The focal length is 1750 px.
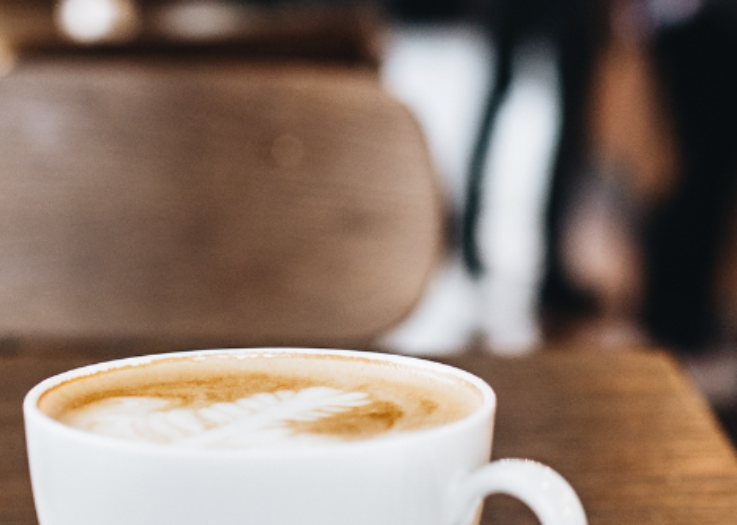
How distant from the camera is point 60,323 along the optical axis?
3.99 feet

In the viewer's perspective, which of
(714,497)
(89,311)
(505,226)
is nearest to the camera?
(714,497)

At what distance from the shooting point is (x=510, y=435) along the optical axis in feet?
2.52

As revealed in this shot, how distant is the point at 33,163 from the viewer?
124 centimetres

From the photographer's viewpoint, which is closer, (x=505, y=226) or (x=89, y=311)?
(x=89, y=311)

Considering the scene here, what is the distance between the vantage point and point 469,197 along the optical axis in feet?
14.5

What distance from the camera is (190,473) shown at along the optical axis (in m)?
0.42

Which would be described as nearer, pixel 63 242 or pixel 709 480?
pixel 709 480

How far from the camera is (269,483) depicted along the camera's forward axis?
42 cm

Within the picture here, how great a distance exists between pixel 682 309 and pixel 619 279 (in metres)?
0.66

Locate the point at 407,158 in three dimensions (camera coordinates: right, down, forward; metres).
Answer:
(0.03, -0.07, 1.19)

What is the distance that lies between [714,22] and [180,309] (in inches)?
94.7

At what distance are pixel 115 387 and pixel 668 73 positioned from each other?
3.08 meters

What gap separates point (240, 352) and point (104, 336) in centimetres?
69

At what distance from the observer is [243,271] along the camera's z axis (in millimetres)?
1220

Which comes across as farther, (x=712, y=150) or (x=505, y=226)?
(x=505, y=226)

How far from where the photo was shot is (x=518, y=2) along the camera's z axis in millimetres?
4162

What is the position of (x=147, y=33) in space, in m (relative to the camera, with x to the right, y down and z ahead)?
(-0.27, -0.28, 2.14)

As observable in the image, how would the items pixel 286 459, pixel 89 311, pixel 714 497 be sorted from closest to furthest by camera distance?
1. pixel 286 459
2. pixel 714 497
3. pixel 89 311

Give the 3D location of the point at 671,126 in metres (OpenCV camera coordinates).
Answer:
(0.61, -0.28, 3.51)

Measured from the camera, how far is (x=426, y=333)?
3923 millimetres

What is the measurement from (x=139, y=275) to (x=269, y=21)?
117 centimetres

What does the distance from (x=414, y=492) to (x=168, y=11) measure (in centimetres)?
229
